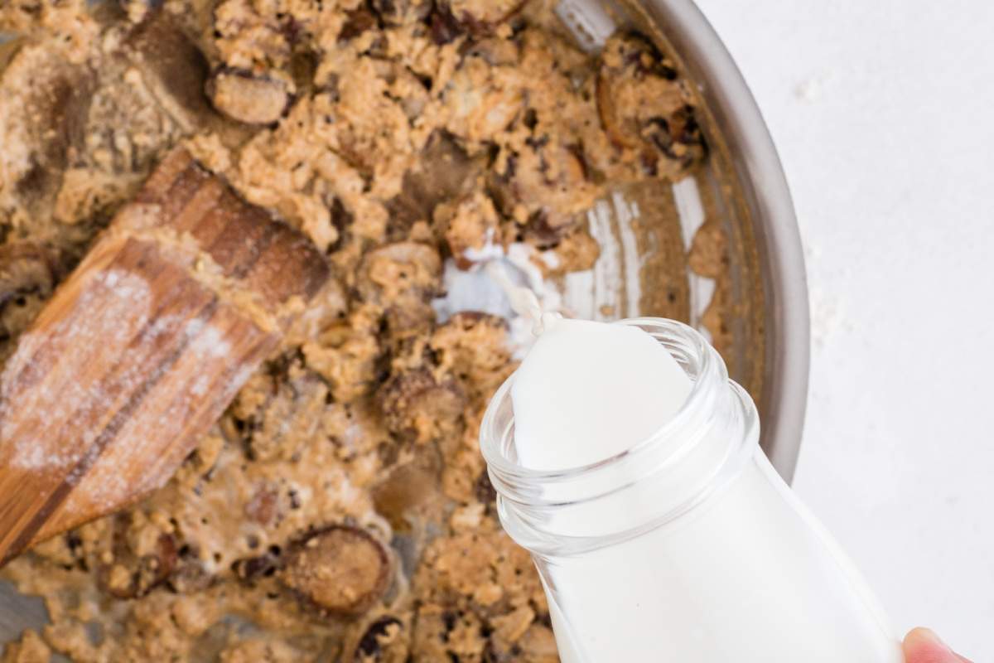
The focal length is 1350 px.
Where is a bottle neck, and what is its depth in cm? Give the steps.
Location: (631, 471)
Endpoints: (502, 523), (750, 402)
Size in pixels = √((750 - 502)² + (523 - 402)²) = 276 px
Physical size ≈ 4.5 cm
Distance from the camera = focal length × physical size / size in pixels = 1350 × 4.5 / 276 = 22.0 cm
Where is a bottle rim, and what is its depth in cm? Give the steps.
Location: (665, 434)
Endpoints: (488, 464), (721, 359)
Size in pixels = √((721 - 488)² + (464 - 359)²) = 256 px
Physical size ≈ 4.2 cm
Distance from the camera = focal length × physical size / size in pixels = 1350 × 4.2 / 256 = 22.1 cm
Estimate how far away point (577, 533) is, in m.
0.219
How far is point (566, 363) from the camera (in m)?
0.226
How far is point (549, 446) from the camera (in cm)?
22.5
